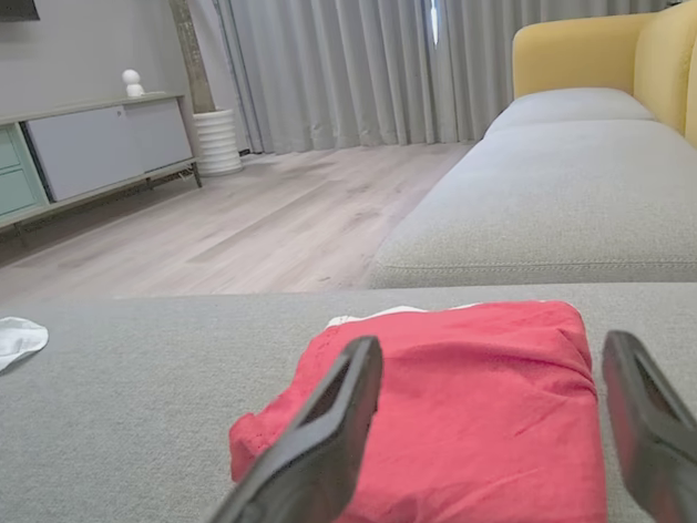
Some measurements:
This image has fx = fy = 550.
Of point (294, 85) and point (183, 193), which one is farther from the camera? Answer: Point (294, 85).
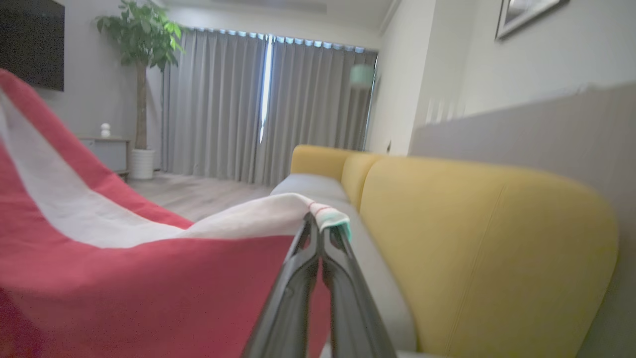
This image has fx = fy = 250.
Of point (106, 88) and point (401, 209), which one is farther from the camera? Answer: Point (106, 88).
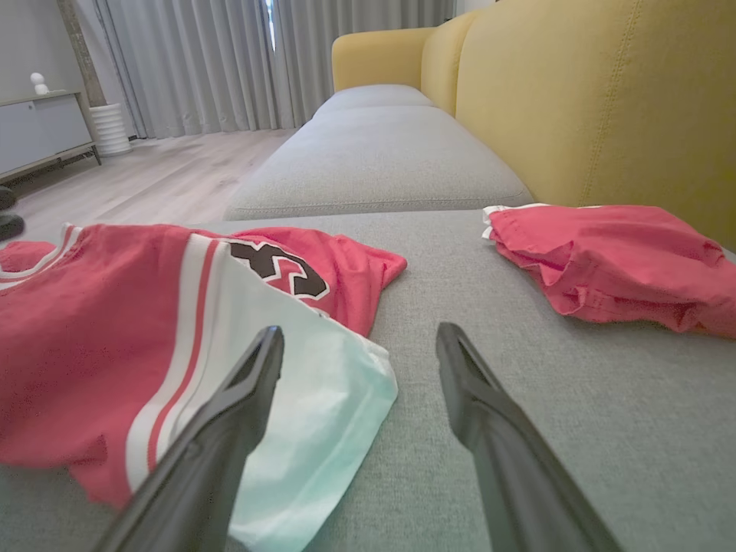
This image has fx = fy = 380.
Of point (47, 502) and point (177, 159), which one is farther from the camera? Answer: Point (177, 159).
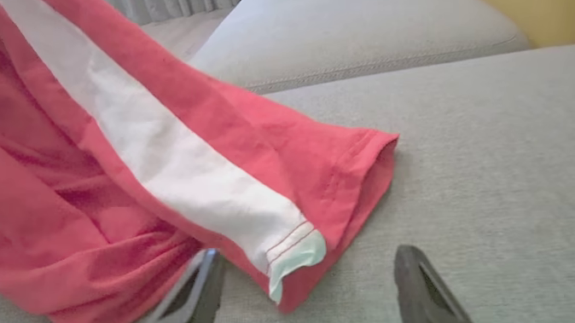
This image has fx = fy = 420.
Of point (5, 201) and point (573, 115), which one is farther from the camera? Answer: Point (573, 115).
